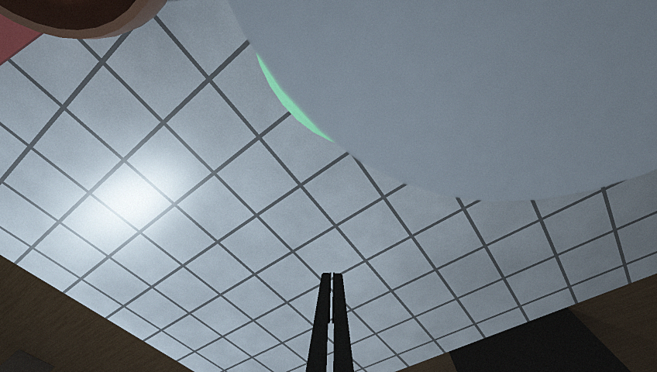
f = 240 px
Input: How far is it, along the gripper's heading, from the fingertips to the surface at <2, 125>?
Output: Looks like 5.9 cm.
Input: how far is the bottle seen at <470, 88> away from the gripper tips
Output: Around 11.8 cm to the bottle seen at <470, 88>.
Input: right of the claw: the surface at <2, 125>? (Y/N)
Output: N
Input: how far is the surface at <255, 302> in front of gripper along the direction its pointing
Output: I'd say 5.9 cm.
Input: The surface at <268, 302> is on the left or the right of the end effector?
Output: Left, that's it.
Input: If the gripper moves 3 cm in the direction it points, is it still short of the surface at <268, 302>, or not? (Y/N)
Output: Y
